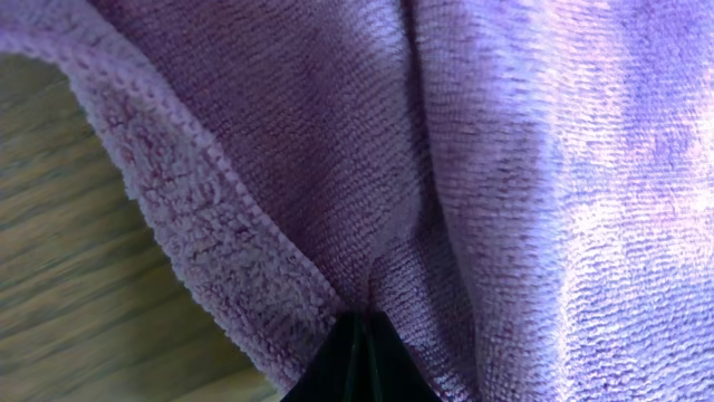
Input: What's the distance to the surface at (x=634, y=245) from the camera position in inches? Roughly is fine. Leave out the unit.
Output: 4
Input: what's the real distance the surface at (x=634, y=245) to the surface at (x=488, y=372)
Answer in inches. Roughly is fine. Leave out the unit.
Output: 2
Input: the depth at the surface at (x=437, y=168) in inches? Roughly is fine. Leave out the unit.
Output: 3
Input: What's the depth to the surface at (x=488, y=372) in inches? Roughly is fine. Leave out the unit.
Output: 3
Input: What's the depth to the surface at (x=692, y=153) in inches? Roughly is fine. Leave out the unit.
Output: 4
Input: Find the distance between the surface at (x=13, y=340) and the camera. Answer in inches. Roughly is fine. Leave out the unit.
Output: 3
